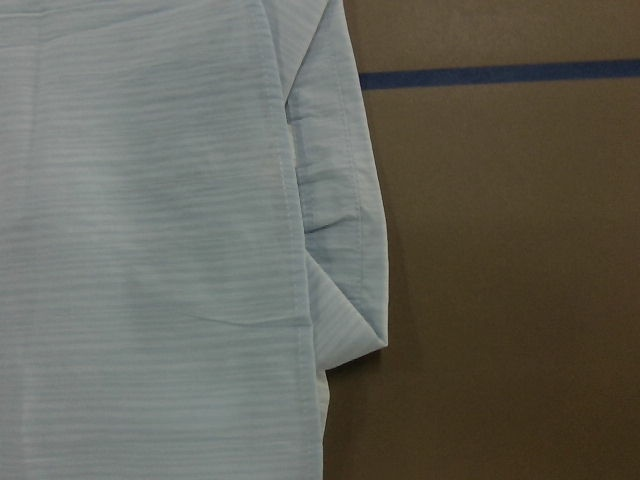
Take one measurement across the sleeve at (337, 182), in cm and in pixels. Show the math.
Real span ≈ 18.2 cm
Opposite edges: (318, 24), (358, 356)
Apparent span = √((358 - 318)² + (356 - 24)²) = 334 px
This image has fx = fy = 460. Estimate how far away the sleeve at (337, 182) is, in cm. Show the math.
Depth = focal length × real span / apparent span = 460 × 18.2 / 334 = 25.1 cm
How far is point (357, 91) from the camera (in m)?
0.25
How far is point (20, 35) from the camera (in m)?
0.28
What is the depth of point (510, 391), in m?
0.22
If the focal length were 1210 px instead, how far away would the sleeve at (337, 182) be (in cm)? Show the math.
Depth = focal length × real span / apparent span = 1210 × 18.2 / 334 = 65.9 cm
